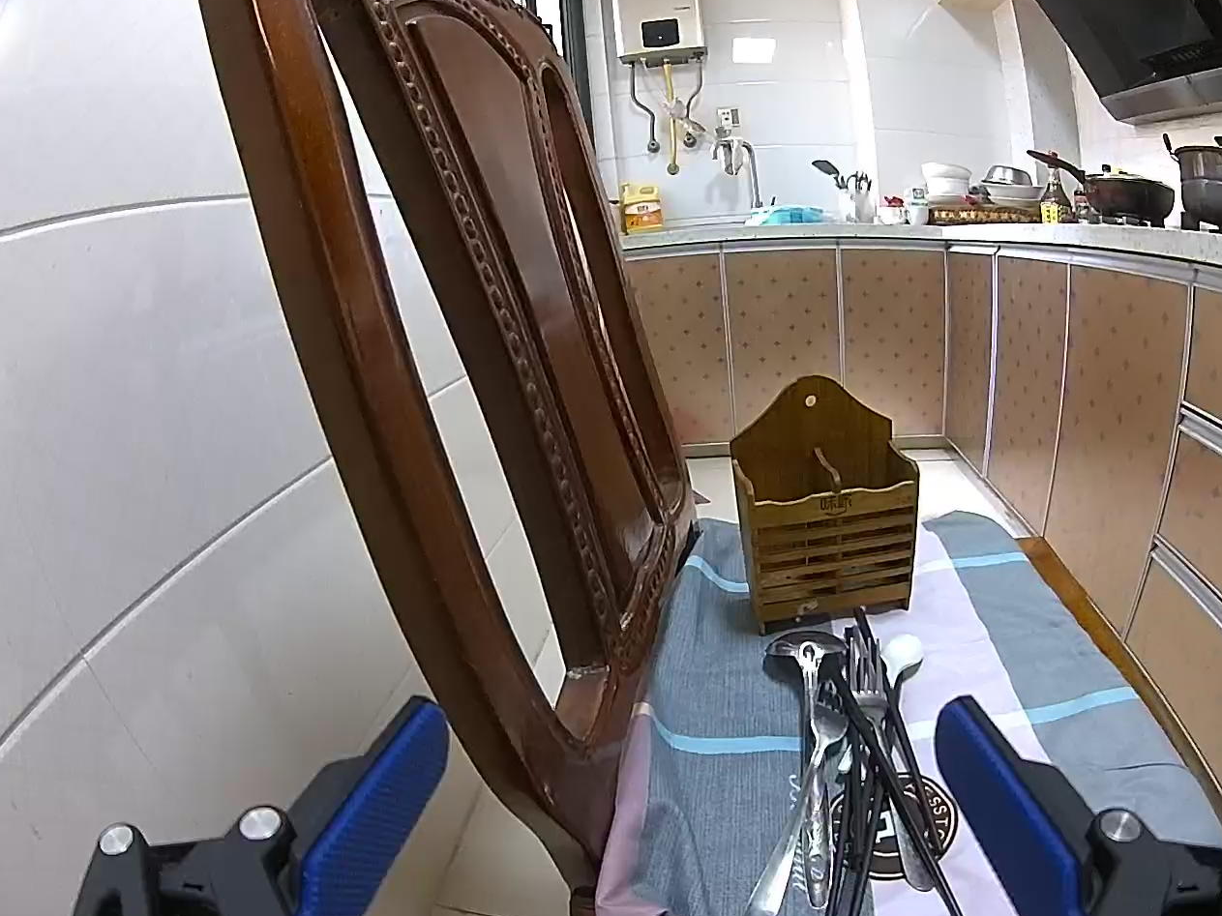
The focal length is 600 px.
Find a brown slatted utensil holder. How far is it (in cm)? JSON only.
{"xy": [793, 507], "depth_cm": 44.7}
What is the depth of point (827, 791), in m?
0.34
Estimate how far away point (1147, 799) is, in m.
0.26
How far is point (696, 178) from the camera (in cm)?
207.3
